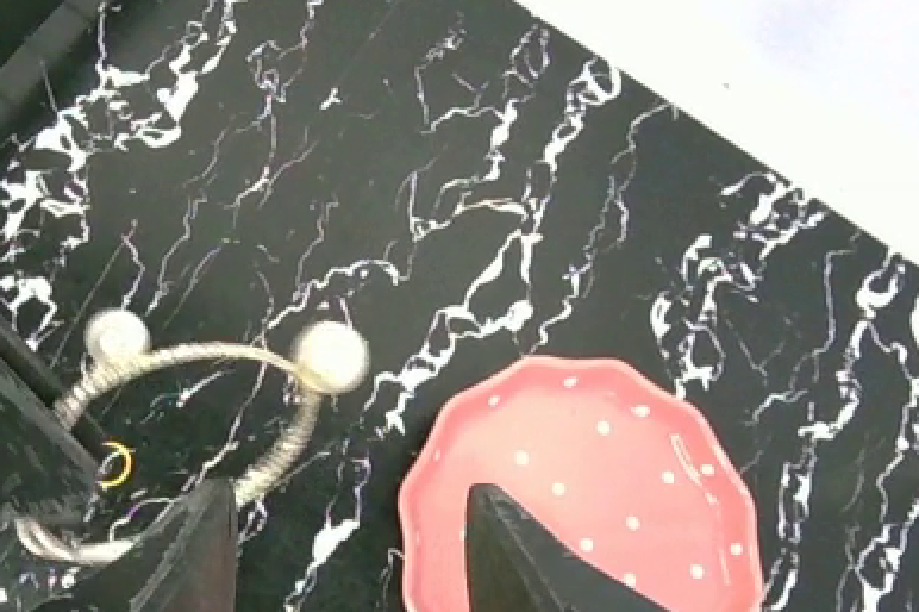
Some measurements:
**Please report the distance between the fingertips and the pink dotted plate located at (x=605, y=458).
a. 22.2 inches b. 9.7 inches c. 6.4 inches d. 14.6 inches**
d. 14.6 inches

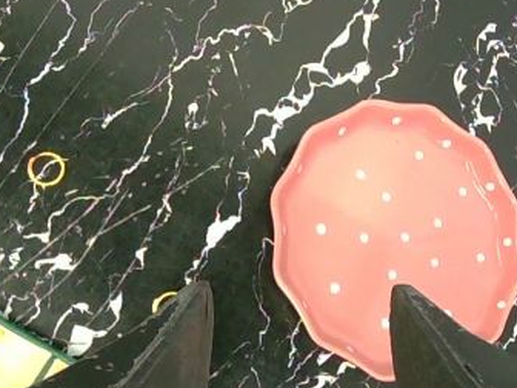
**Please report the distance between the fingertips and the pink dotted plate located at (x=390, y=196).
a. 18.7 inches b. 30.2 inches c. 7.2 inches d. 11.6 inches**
d. 11.6 inches

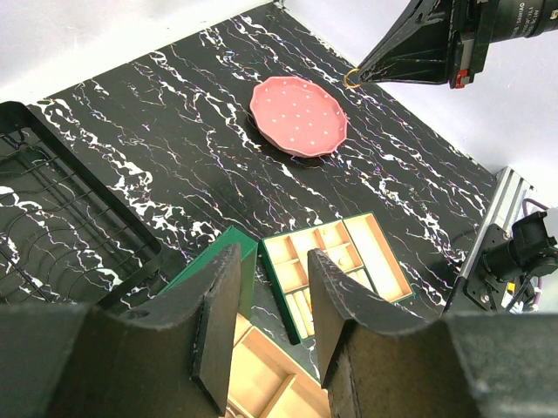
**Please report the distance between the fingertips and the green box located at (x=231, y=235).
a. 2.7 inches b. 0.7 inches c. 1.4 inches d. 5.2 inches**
d. 5.2 inches

